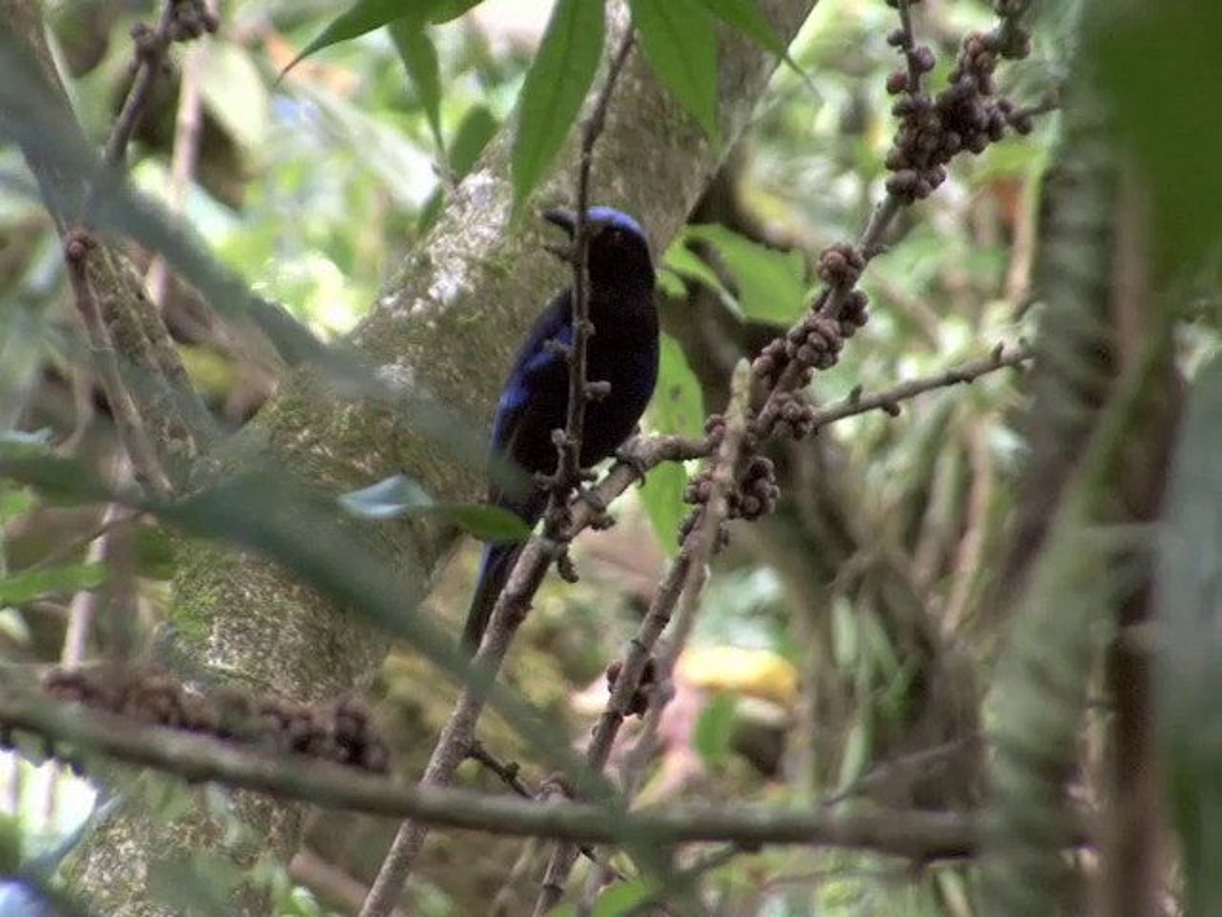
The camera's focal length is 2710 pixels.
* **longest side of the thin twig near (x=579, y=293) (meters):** 0.23
